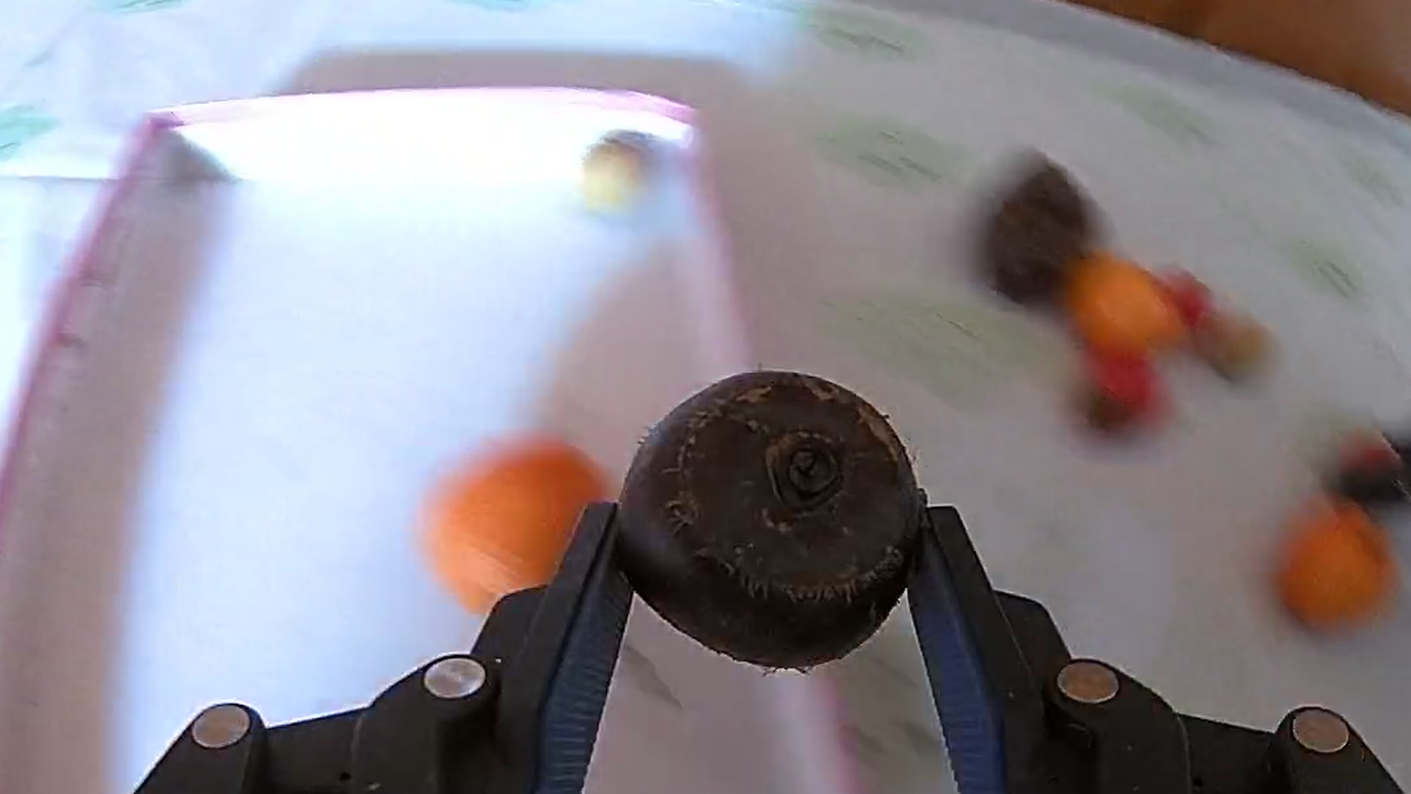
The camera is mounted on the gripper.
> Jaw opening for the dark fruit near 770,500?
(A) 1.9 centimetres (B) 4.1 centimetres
B
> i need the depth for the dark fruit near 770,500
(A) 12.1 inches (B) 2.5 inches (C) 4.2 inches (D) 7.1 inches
C
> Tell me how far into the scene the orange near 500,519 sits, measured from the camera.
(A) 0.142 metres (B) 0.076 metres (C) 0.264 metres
A
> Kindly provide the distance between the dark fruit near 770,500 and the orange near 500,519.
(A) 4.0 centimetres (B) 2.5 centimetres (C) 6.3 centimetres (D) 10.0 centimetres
C
